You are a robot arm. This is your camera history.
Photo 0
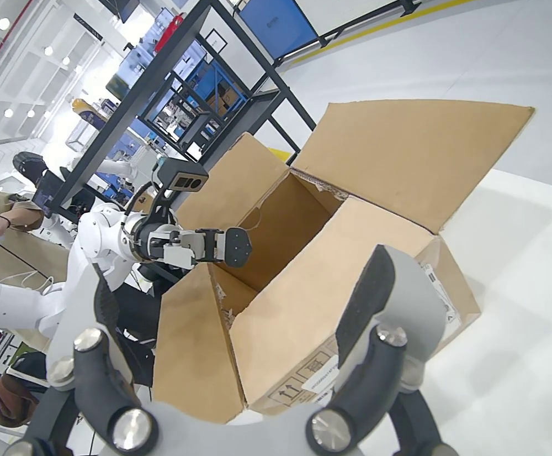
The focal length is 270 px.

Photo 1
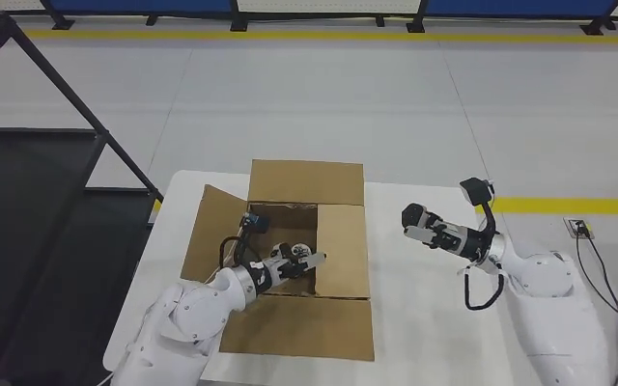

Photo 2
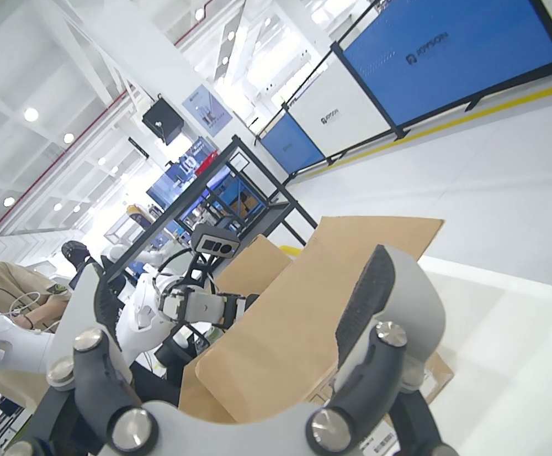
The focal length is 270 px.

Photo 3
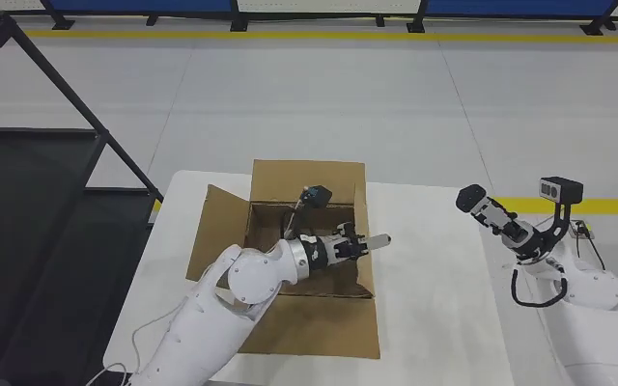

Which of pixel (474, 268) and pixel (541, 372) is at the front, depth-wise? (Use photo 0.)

Pixel (541, 372).

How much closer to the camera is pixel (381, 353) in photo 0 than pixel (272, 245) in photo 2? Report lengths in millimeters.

577 mm.

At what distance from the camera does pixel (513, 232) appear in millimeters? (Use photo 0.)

~337 mm.

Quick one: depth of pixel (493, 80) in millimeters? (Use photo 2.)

~2048 mm.

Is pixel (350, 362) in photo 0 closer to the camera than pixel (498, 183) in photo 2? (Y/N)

Y.

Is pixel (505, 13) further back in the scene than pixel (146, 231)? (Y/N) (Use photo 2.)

Y.

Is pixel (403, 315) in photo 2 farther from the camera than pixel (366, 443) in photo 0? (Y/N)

N.

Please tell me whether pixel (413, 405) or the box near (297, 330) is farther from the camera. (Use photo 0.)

The box near (297, 330).

